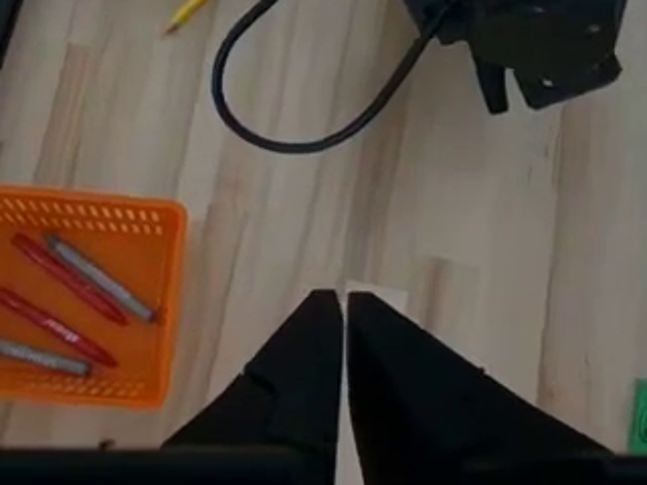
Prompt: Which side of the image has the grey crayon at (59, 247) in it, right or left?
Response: Left

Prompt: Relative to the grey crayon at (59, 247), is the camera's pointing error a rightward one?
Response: Yes

